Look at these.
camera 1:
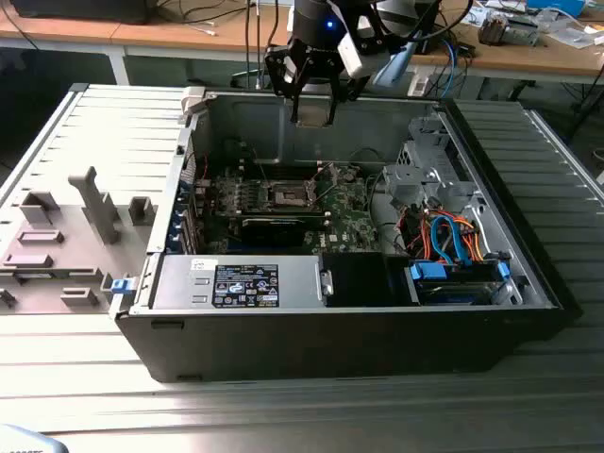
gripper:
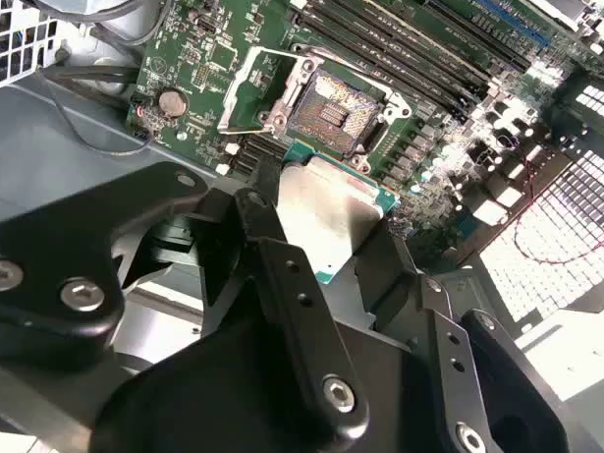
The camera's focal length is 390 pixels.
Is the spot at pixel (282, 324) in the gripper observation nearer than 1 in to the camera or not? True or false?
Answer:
false
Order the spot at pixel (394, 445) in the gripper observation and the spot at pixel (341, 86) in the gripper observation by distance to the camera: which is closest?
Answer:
the spot at pixel (394, 445) in the gripper observation
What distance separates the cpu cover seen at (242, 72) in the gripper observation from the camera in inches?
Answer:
11.2 in
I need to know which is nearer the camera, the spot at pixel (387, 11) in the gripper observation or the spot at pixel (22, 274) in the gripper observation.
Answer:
the spot at pixel (22, 274) in the gripper observation
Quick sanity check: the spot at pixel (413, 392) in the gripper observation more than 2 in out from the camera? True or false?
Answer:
true
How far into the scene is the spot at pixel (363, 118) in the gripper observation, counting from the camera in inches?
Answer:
11.8 in
